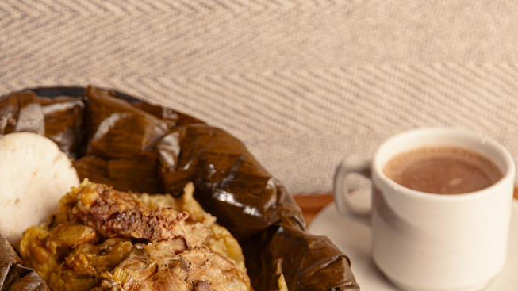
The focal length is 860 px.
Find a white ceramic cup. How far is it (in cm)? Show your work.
Pixel: (434, 220)
Endpoints: (347, 157), (499, 271)
Apparent size = √((499 − 347)² + (271 − 157)²) = 190 px
Physical size ≈ 11.0 cm
Depth = focal length × physical size ÷ apparent size = 860 × 11.0 ÷ 190 = 49.8 cm
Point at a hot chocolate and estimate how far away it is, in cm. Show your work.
Pixel: (442, 170)
Endpoints: (383, 168), (502, 174)
Apparent size = √((502 − 383)² + (174 − 168)²) = 119 px
Physical size ≈ 7.1 cm
Depth = focal length × physical size ÷ apparent size = 860 × 7.1 ÷ 119 = 51.3 cm
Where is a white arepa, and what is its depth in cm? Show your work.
Pixel: (23, 181)
Endpoints: (1, 231), (44, 137)
Apparent size = √((44 − 1)² + (231 − 137)²) = 103 px
Physical size ≈ 6.0 cm
Depth = focal length × physical size ÷ apparent size = 860 × 6.0 ÷ 103 = 50.1 cm
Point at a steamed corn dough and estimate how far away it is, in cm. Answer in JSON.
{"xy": [155, 281], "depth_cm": 43.7}
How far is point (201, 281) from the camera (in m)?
0.440
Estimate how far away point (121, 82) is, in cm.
61.8
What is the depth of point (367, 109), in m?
0.652
